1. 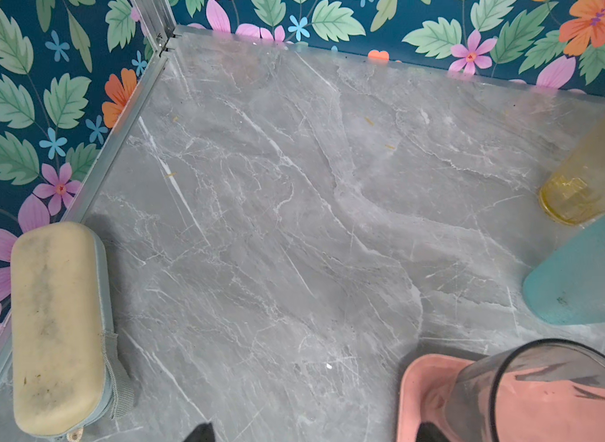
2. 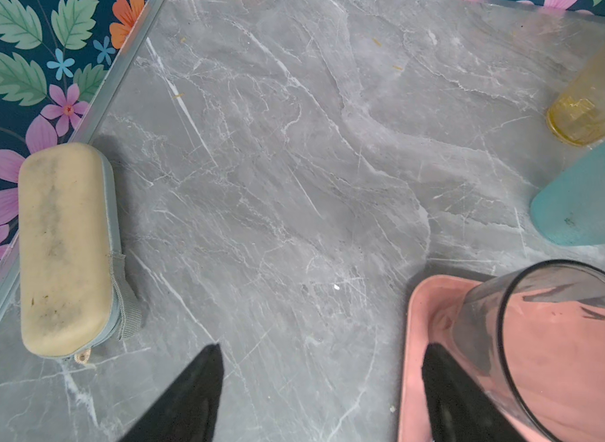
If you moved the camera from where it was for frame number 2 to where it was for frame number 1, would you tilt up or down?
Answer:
up
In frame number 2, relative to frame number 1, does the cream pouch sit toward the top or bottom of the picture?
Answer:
top
